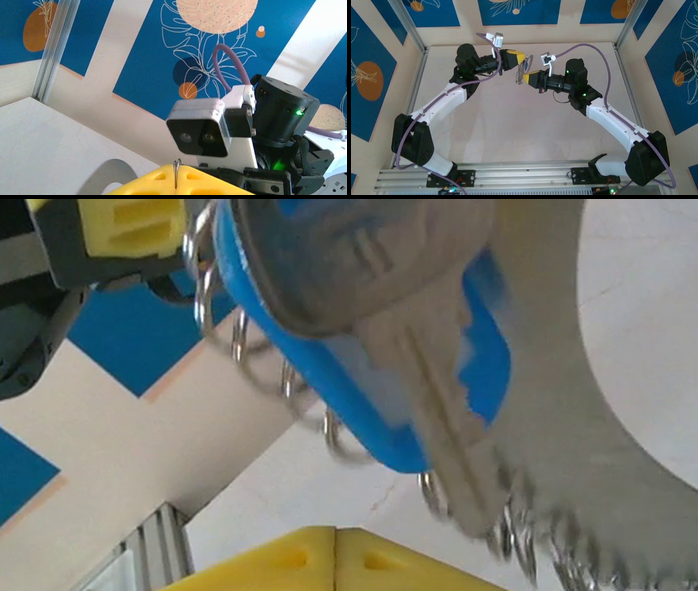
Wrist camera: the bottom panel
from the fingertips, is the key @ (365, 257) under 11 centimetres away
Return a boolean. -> True
